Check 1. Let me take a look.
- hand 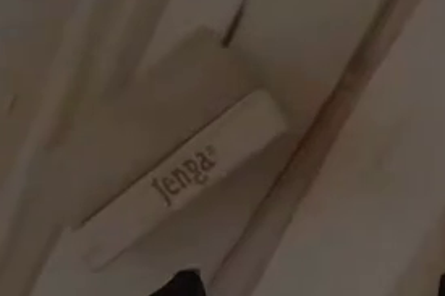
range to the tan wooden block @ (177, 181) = 15.8 centimetres
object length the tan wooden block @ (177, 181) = 7.9 centimetres
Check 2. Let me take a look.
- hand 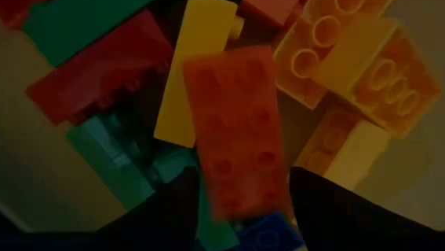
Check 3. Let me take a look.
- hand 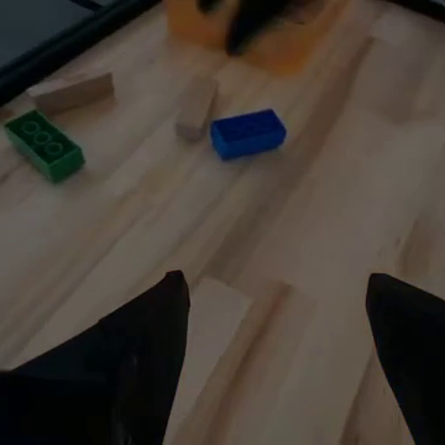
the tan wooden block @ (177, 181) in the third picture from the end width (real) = 1.5 centimetres
